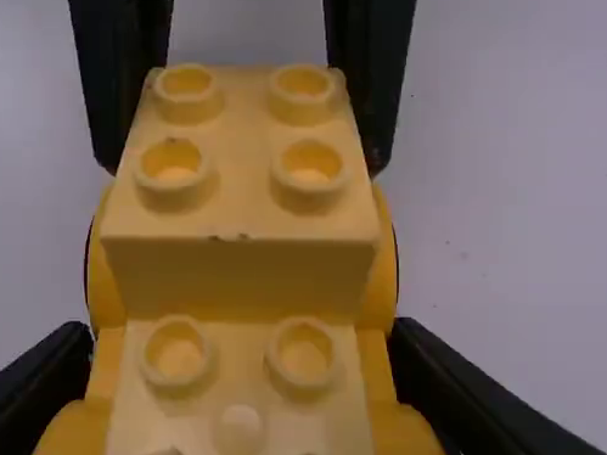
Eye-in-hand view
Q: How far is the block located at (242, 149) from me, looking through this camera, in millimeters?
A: 67 millimeters
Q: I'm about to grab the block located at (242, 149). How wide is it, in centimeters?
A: 3.4 centimeters
